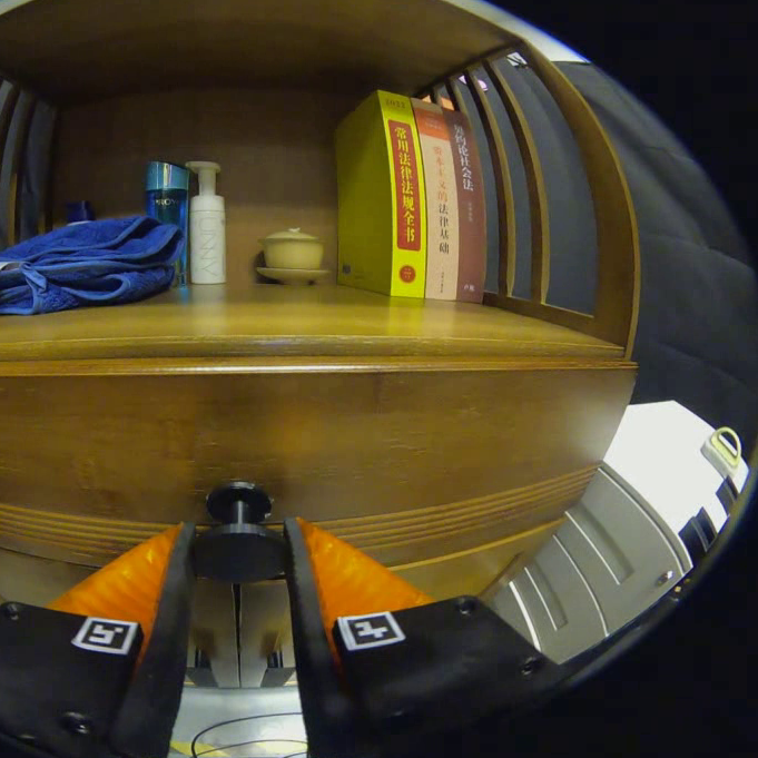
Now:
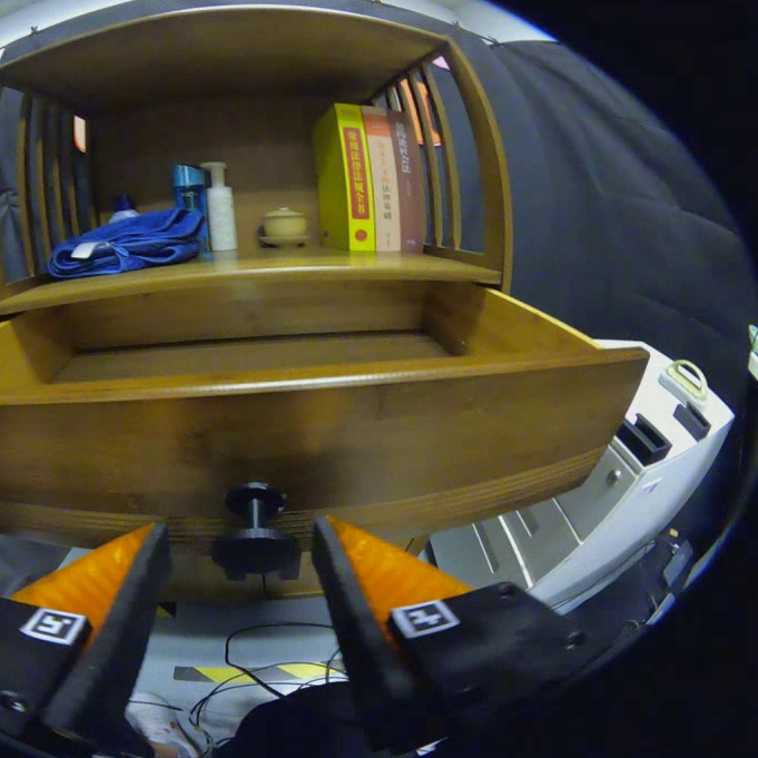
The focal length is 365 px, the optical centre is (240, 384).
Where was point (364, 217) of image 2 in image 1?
[413, 248]
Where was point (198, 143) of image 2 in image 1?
[188, 140]
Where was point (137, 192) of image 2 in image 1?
[102, 200]
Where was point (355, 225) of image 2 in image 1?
[401, 258]
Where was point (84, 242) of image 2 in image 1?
out of view
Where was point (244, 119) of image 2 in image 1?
[249, 114]
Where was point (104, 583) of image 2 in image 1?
on the gripper
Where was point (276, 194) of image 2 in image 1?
[284, 211]
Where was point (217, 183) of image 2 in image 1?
[206, 189]
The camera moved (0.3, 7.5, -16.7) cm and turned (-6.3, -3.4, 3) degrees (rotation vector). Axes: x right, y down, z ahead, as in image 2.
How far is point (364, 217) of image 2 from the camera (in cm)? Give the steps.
In image 1: (413, 248)
Lens distortion: too large to triangulate
Depth by eye: about 44.0 cm
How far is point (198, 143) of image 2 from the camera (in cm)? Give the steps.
In image 1: (188, 140)
Lens distortion: too large to triangulate
Depth by eye: about 52.1 cm
